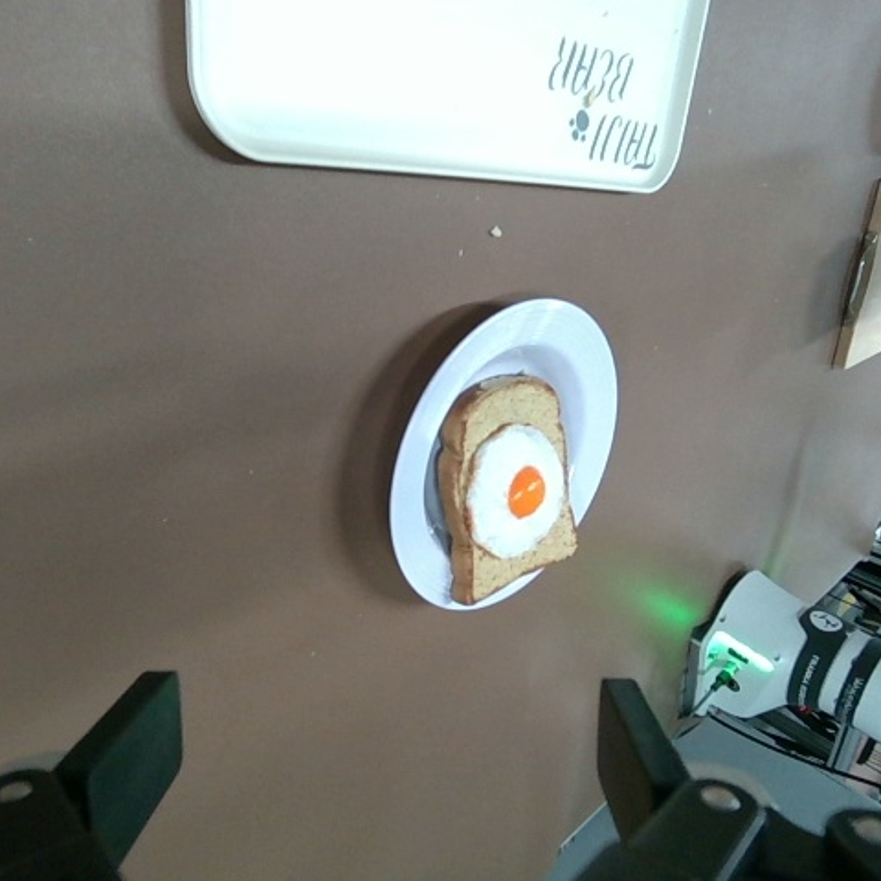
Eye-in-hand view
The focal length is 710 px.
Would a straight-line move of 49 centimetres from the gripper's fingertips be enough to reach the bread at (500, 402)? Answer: yes
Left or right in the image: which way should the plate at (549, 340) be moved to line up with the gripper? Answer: left
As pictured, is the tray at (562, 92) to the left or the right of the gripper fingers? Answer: right
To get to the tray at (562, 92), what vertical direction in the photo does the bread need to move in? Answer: up
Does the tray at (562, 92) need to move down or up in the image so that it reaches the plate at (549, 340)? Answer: down
